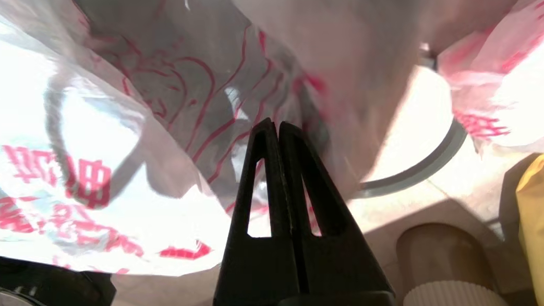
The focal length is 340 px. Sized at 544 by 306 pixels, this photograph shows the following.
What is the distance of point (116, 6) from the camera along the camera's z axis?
317mm

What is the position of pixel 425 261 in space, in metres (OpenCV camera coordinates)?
(0.244, 0.174, 0.560)

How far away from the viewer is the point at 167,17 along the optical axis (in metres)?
0.324

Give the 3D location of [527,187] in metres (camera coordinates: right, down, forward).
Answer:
(0.330, 0.045, 0.458)

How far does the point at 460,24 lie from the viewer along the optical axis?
354 mm

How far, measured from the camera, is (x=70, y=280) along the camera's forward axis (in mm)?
375

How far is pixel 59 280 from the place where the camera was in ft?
1.162

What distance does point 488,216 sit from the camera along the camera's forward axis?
0.569 metres

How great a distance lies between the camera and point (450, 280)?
52.7 centimetres

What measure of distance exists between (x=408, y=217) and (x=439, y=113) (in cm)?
22.7

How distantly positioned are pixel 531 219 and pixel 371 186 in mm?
202

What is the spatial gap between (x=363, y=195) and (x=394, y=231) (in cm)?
12.0

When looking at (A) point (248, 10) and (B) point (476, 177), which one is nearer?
(A) point (248, 10)

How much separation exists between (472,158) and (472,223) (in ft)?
0.523

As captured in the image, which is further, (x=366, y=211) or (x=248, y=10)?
(x=366, y=211)

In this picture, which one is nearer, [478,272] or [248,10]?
[248,10]

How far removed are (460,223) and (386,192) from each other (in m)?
0.152

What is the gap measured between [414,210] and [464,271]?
0.112 meters

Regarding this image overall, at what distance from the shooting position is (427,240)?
1.892 feet

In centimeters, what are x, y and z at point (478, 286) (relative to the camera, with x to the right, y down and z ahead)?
(30.4, 19.7, 52.0)

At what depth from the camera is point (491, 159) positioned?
1.580ft
